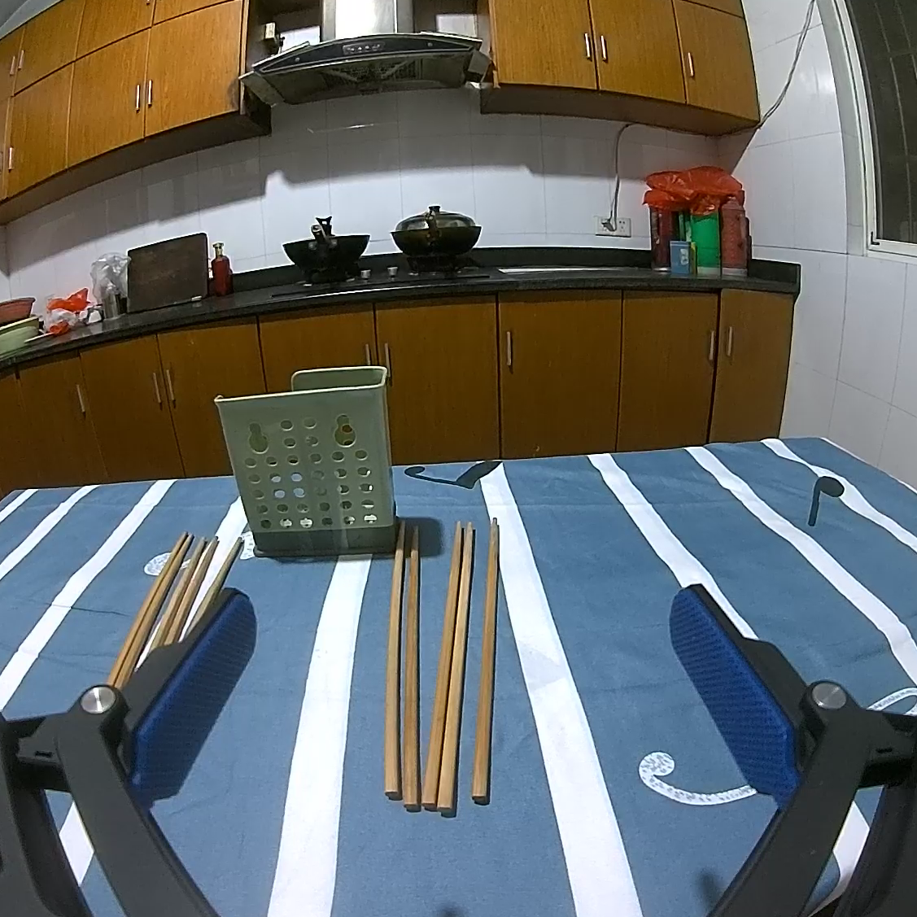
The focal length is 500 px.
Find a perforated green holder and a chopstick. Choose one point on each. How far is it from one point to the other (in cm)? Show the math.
Perforated green holder: at (307, 450), depth ≈ 37.7 cm
Chopstick: at (493, 546), depth ≈ 41.4 cm
Gap in the image plane ≈ 16.6 cm
Depth gap = 41.4 − 37.7 = 3.7 cm
Straight-line distance = √(gap in the image plane² + depth gap²) = √(16.6² + 3.7²) = 17.0 cm
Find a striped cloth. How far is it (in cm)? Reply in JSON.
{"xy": [620, 821], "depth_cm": 18.5}
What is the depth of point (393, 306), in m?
1.505
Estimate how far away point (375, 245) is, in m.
1.947
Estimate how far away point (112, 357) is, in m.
1.446
